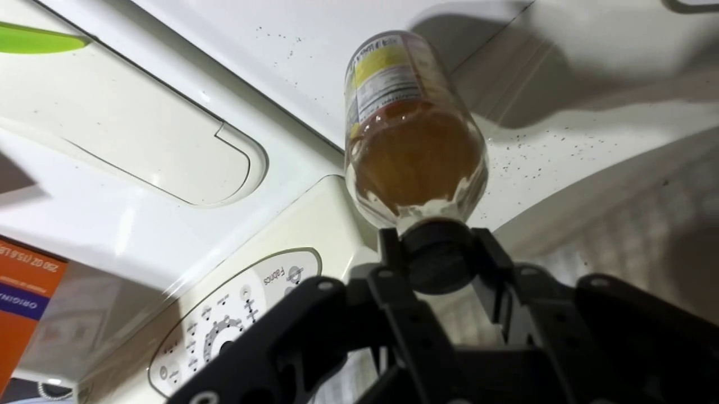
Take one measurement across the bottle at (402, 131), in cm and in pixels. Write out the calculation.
Physical size ≈ 6.2 cm
Edges: (345, 144), (471, 116)
Size in the image = √((471 − 345)² + (144 − 116)²) = 129 px
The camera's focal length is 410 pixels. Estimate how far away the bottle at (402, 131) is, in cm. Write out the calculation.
Distance = focal length × physical size ÷ size in the image = 410 × 6.2 ÷ 129 = 19.7 cm
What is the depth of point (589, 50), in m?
0.302
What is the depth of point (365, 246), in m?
0.403
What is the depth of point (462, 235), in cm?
15.3
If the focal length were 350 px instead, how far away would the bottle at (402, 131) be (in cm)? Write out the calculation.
Distance = focal length × physical size ÷ size in the image = 350 × 6.2 ÷ 129 = 16.8 cm
